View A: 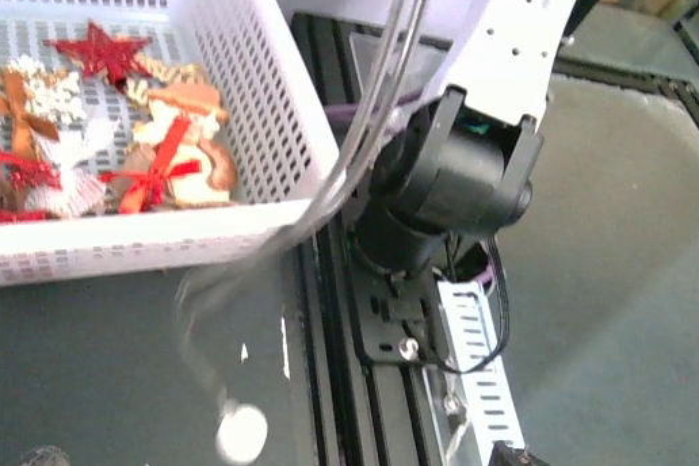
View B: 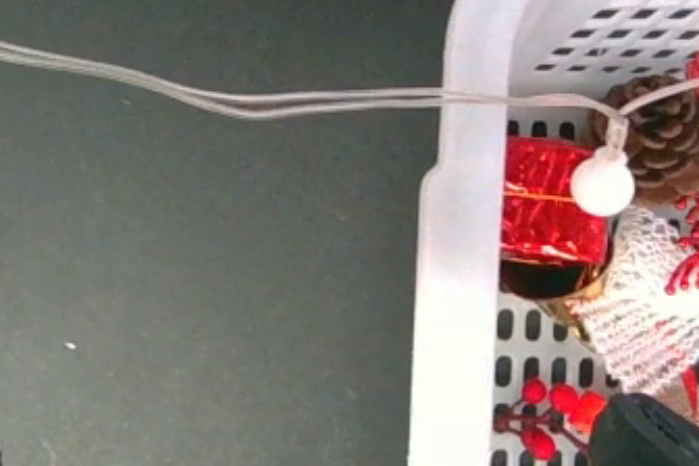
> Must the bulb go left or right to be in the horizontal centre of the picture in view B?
Left.
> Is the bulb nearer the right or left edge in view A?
Left.
